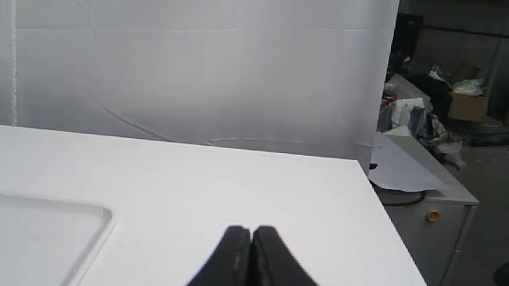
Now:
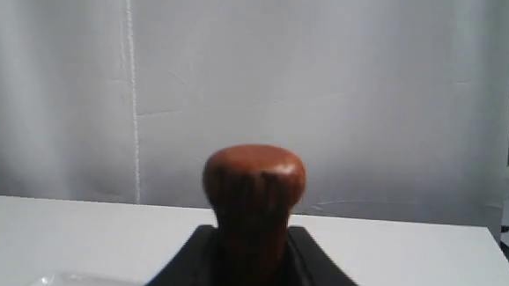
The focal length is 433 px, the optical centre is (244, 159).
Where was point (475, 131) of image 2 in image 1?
[355, 76]
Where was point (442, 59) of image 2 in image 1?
[333, 2]
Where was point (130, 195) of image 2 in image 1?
[5, 120]
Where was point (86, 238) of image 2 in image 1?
out of view
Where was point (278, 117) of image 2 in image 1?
[176, 46]
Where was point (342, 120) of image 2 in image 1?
[238, 54]
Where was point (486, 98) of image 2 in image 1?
[367, 44]
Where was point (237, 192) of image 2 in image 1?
moved
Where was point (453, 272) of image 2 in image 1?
[326, 194]
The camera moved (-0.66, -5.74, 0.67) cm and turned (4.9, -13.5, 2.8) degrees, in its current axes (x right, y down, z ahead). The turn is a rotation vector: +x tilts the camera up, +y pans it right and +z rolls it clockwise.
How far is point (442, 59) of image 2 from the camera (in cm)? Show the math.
In image 1: (333, 2)
Lens distortion: small
Corrected for the turn = (333, 2) rotated by (-4.9, 13.5, -2.8) degrees = (435, 26)
Disparity in y = 26 - 59 = -33 px
Pixels from centre = 26 - 159 = -133 px
Depth = (focal length × move down - pixels from centre × move ahead) / disparity = (433 × (-5.74) - (-133) × 0.67) / (-33) = (-2485.42 - (-89.11)) / (-33) = -2396.31 / (-33) = 72.6 cm
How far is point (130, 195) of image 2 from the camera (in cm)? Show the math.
In image 1: (5, 120)
Lens distortion: small
Corrected for the turn = (5, 120) rotated by (-4.9, 13.5, -2.8) degrees = (125, 167)
Disparity in y = 167 - 195 = -28 px
Pixels from centre = 167 - 159 = 8 px
Depth = (focal length × move down - pixels from centre × move ahead) / disparity = (433 × (-5.74) - 8 × 0.67) / (-28) = (-2485.42 - 5.36) / (-28) = -2490.78 / (-28) = 89.0 cm
